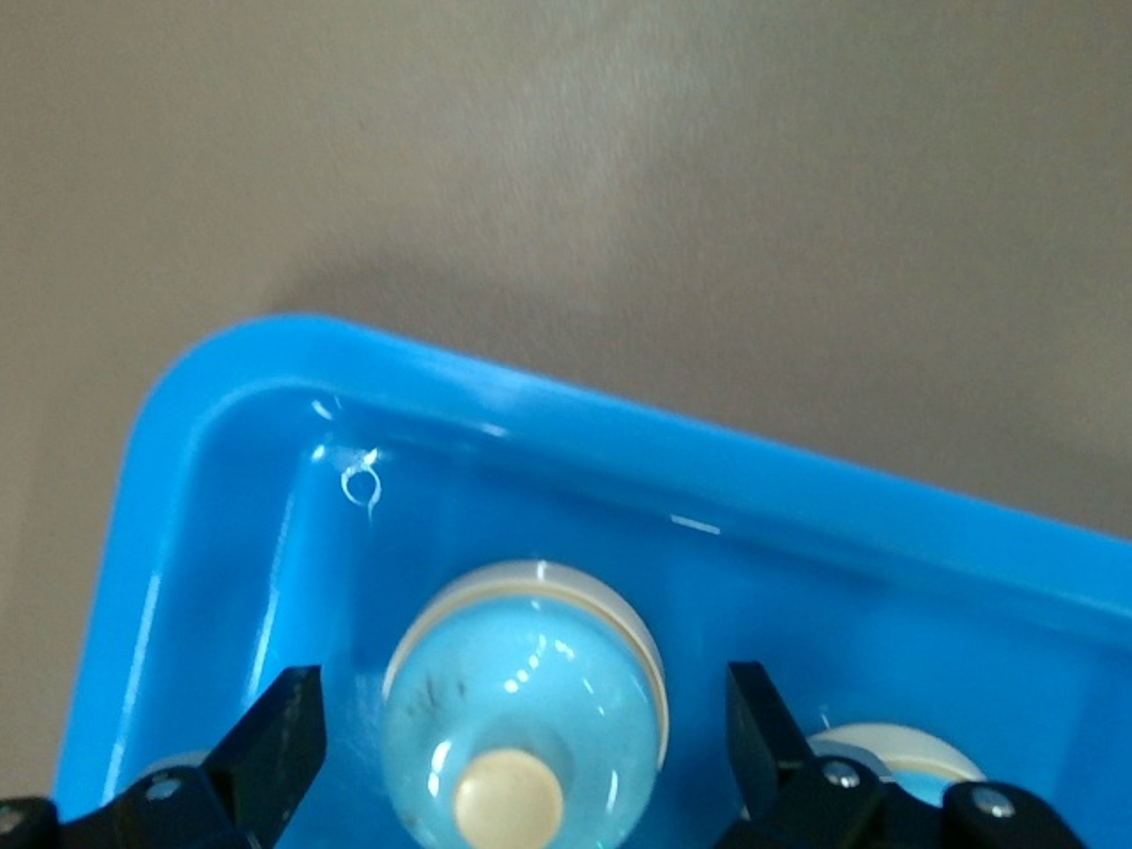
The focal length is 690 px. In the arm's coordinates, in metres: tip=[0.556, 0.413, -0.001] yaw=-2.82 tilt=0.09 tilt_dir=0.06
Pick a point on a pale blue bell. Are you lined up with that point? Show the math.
Pale blue bell: at (526, 708)
Going straight down, the gripper lands at: (524, 676)
Gap right in the image ~ 0.007 m
Gap up in the image ~ 0.015 m, after correcting for the viewing angle (in raw pixels, the point is below the landing spot)
Image right, in the arm's axes = (cos(yaw), sin(yaw)) = (cos(-2.82), sin(-2.82)) = (-0.949, -0.316)
Image up, in the arm's axes = (-sin(yaw), cos(yaw)) = (0.316, -0.949)
Move = gap right * image right + gap up * image up = 0.007 * (-0.949, -0.316) + 0.015 * (0.316, -0.949) = (-0.002, -0.016) m
Target = tip + move = (0.556, 0.413) + (-0.002, -0.016) = (0.554, 0.397) m
Length of the move = sqrt((-0.002)**2 + (-0.016)**2) = 0.016 m
Lined up (within 0.02 m)? 0.016 < 0.02, so yes
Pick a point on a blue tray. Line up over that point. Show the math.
Blue tray: at (213, 405)
Going straight down, the gripper lands at: (524, 676)
Gap right in the image ~ -0.054 m
Gap up in the image ~ 0.068 m
Image right, in the arm's axes = (cos(yaw), sin(yaw)) = (cos(-2.82), sin(-2.82)) = (-0.949, -0.316)
Image up, in the arm's axes = (-sin(yaw), cos(yaw)) = (0.316, -0.949)
Move = gap right * image right + gap up * image up = -0.054 * (-0.949, -0.316) + 0.068 * (0.316, -0.949) = (0.073, -0.047) m
Target = tip + move = (0.556, 0.413) + (0.073, -0.047) = (0.629, 0.366) m
Length of the move = sqrt(0.073**2 + (-0.047)**2) = 0.087 m
Already lined up (within 0.02 m)? 0.087 >= 0.02, so no
